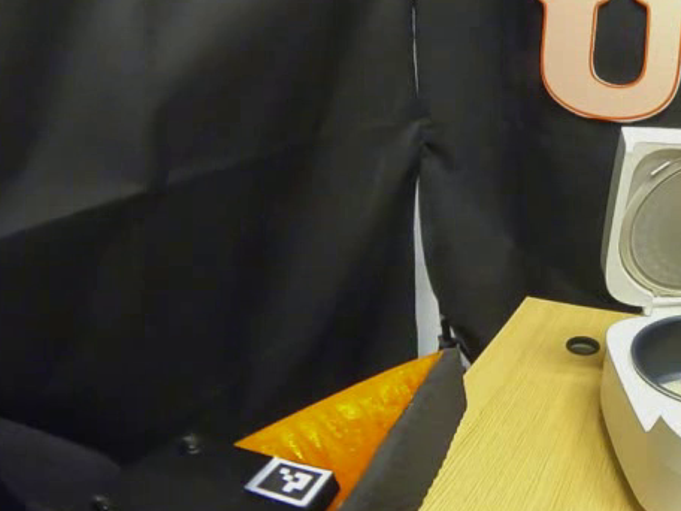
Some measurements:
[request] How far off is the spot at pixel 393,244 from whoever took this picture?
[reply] 106.1 cm
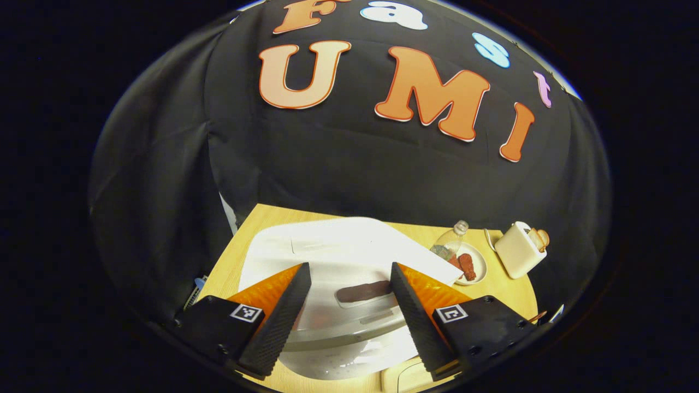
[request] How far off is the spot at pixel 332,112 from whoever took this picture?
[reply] 47.4 cm
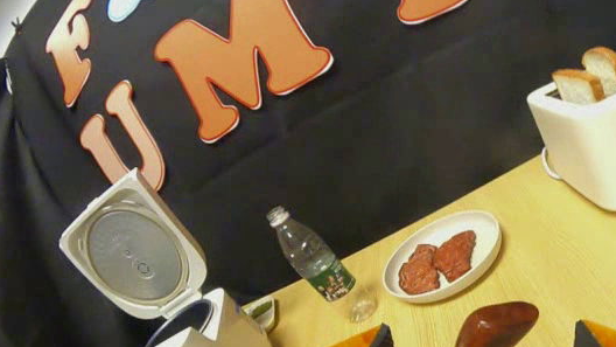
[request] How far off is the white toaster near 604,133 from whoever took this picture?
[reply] 29.3 cm
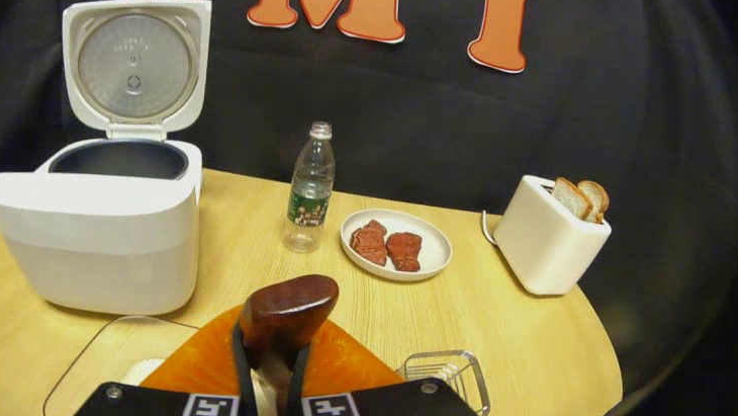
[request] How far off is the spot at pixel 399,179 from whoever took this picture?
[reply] 82.3 cm
